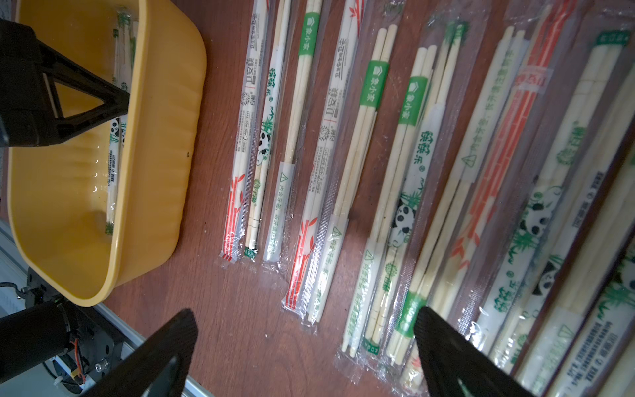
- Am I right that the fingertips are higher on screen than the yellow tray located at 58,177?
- no
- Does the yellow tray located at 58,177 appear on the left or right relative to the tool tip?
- left
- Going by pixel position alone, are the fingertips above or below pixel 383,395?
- above
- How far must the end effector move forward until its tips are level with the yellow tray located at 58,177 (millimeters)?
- 151mm
